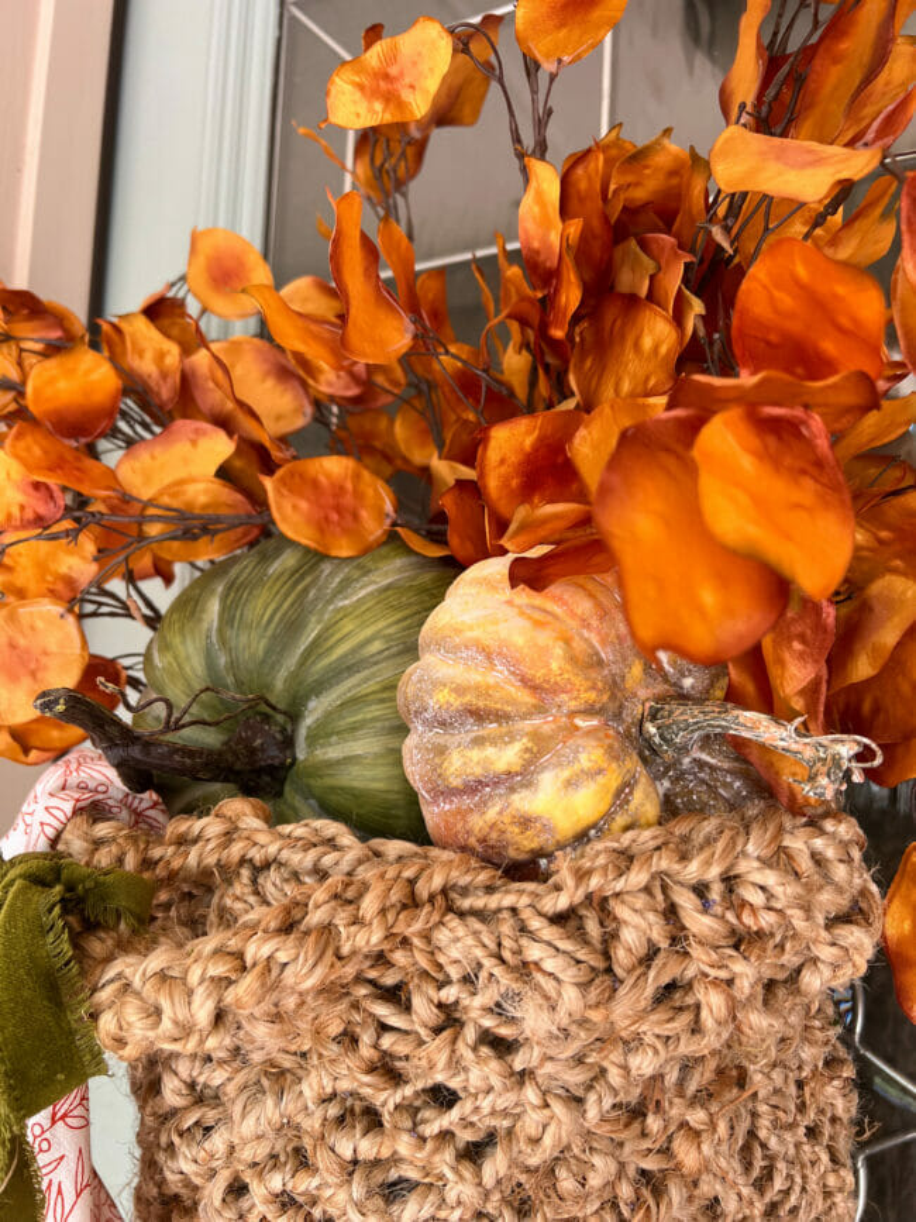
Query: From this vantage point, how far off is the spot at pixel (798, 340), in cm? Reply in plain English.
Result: Its depth is about 42.5 cm.
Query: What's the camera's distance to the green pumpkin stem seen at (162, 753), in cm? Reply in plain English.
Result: Depth: 54.1 cm.
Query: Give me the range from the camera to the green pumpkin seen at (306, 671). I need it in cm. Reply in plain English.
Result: 56.0 cm or so.
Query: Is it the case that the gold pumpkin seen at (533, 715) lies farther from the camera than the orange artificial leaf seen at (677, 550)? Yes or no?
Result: Yes.
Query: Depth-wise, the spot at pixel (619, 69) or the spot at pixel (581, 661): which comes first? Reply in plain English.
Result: I'd say the spot at pixel (581, 661).
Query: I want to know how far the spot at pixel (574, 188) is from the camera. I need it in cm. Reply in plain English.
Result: The spot at pixel (574, 188) sits about 52.2 cm away.
